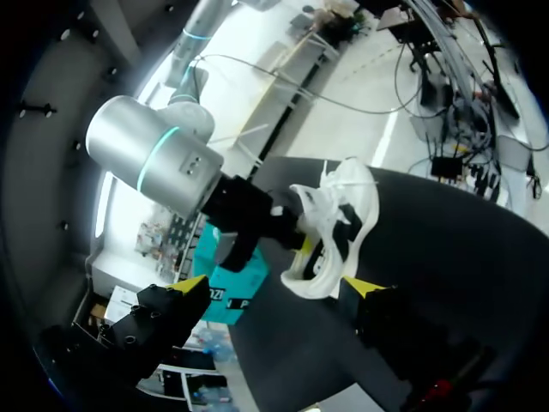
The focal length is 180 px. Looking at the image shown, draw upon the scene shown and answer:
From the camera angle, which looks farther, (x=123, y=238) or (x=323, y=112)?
(x=123, y=238)

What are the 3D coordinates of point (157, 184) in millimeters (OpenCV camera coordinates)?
(-128, -28, 166)

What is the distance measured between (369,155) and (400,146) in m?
0.306

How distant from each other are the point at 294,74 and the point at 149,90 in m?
2.776

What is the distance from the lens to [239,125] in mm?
2815

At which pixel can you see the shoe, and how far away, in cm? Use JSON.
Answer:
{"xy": [336, 225], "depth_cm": 29.6}

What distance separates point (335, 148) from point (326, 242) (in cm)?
168.7

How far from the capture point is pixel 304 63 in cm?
285.2

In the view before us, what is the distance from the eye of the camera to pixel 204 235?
82.8 centimetres

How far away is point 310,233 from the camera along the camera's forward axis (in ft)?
0.979

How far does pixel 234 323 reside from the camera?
563 millimetres

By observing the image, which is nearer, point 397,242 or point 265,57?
point 397,242

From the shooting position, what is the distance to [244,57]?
242.9 centimetres

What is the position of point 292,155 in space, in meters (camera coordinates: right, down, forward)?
(0.236, -0.768, 2.460)

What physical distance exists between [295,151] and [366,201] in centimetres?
227.2

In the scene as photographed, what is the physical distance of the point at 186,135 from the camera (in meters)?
0.179

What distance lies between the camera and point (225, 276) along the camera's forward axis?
47.2 cm

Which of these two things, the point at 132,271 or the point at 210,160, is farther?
the point at 132,271
